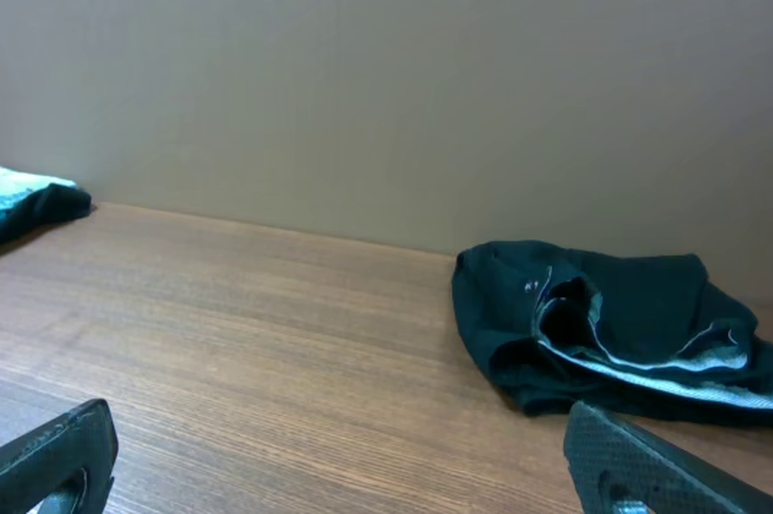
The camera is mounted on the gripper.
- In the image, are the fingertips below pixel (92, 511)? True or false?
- False.
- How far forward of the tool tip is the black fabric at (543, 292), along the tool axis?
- 26.8 cm.
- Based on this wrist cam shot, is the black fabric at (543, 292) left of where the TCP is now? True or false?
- False.
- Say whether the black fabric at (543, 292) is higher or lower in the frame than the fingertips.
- Higher.
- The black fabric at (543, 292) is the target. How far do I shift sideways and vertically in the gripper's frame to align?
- Right 15.8 cm and down 12.0 cm.
